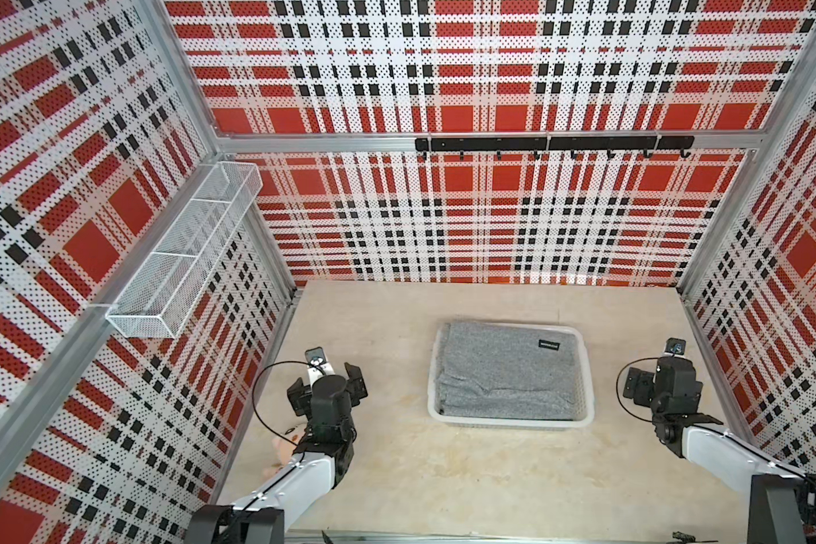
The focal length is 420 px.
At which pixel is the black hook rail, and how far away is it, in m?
(460, 145), 0.906 m
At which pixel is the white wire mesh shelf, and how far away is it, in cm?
(159, 300), 70.1 cm
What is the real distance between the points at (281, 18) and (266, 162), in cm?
30.4
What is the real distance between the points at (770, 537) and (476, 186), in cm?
87.3
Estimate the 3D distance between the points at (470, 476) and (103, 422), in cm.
63.7
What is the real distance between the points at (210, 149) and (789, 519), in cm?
116.3
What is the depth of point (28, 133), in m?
0.54
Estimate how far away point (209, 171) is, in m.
0.87
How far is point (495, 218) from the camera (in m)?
1.12
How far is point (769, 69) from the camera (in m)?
0.83
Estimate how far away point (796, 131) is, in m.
0.86
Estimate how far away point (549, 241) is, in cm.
118.3
